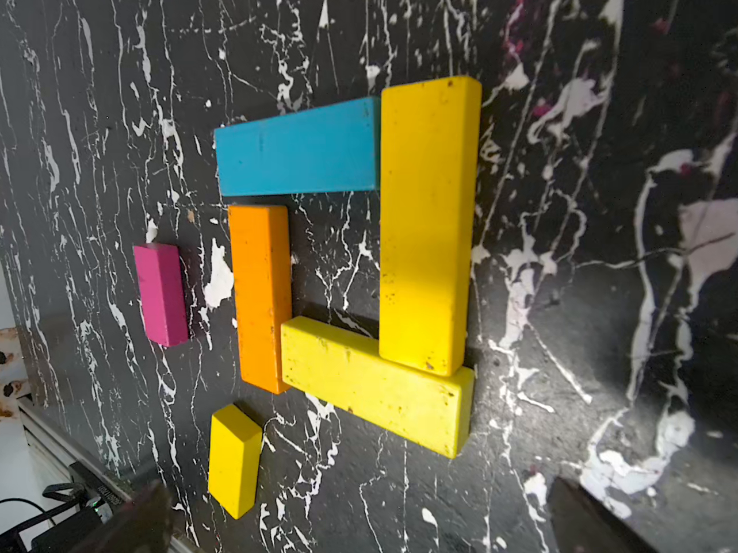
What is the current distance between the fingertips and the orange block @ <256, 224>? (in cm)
roughly 12.1cm
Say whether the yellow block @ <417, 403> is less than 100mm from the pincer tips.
yep
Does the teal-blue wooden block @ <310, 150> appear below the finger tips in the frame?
Nope.
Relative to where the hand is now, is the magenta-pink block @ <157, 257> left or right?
Easy: left.
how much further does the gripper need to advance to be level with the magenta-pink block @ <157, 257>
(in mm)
Looks like 153mm.
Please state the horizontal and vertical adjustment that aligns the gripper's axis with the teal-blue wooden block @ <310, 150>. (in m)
It's 0.023m left and 0.063m up.
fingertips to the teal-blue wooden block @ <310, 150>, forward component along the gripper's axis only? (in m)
0.092m from the fingertips.
